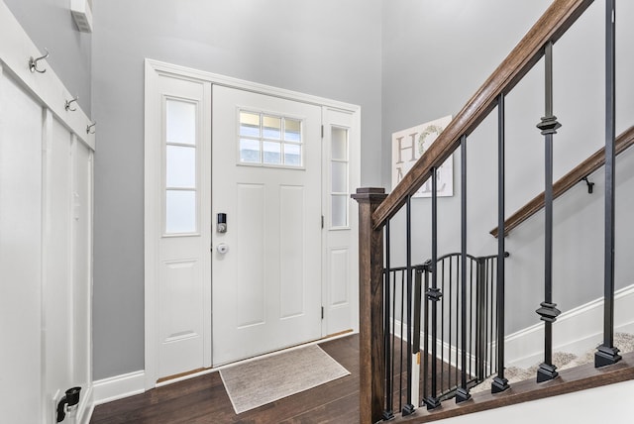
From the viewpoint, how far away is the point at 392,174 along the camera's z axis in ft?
9.77

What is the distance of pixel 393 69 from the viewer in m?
3.00

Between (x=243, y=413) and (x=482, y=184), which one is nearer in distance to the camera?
(x=243, y=413)

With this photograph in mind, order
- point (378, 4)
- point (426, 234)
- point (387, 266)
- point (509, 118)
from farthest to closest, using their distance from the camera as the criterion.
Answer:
point (378, 4), point (426, 234), point (509, 118), point (387, 266)

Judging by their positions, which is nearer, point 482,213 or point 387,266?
point 387,266

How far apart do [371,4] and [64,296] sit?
3.42m

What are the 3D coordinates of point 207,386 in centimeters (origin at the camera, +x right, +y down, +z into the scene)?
(-74, 118, 209)

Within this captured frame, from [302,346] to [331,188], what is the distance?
56.3 inches

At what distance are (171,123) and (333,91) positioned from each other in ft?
4.80

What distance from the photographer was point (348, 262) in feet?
9.84

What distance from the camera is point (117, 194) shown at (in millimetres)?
2002

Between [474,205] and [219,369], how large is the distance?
2247mm

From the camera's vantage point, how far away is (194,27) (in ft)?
7.36

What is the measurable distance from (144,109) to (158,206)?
66 cm

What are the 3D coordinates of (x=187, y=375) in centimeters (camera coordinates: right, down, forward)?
(-92, 117, 220)

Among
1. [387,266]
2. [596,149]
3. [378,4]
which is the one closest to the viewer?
[387,266]

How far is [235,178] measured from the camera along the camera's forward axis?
2.42 metres

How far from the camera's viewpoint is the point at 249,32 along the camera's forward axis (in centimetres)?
247

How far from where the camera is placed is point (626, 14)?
164 centimetres

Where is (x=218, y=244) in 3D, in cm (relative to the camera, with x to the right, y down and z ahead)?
(-75, 24, 235)

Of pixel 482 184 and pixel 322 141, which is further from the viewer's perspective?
pixel 322 141

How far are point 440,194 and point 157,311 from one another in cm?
230

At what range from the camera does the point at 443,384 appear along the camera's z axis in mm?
2084
